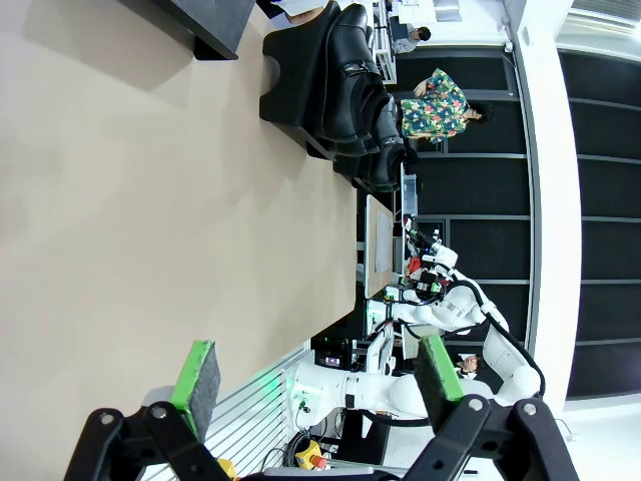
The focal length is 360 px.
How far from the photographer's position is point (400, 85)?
4812mm

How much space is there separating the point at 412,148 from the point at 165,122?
4.75 m

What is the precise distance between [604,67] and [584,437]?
4892 mm

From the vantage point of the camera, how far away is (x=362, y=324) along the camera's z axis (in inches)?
79.56

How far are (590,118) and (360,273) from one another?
13.254 feet

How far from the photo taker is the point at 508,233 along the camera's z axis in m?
4.40

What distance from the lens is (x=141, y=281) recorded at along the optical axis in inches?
12.27

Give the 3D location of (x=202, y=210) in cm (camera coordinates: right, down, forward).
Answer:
(-13.6, -4.1, 40.7)

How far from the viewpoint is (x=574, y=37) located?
345.1cm

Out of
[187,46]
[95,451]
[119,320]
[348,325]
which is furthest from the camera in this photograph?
[348,325]

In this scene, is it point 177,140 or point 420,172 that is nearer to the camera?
point 177,140

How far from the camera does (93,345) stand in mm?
251

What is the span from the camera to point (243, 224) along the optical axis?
50.2 cm

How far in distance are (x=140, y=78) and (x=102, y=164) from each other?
97 mm

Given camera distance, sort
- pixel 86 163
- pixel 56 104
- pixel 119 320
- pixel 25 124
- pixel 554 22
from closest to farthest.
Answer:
1. pixel 25 124
2. pixel 56 104
3. pixel 86 163
4. pixel 119 320
5. pixel 554 22

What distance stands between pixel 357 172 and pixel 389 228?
1.98m

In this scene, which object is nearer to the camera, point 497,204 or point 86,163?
point 86,163

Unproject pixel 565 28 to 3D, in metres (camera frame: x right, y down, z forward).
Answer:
(3.283, -2.907, 3.414)

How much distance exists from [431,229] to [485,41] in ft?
9.31

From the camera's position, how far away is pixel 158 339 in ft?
1.08

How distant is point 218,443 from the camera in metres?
0.65

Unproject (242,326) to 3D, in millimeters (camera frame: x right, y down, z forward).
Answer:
(-108, 113, 495)

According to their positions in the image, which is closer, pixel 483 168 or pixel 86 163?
pixel 86 163
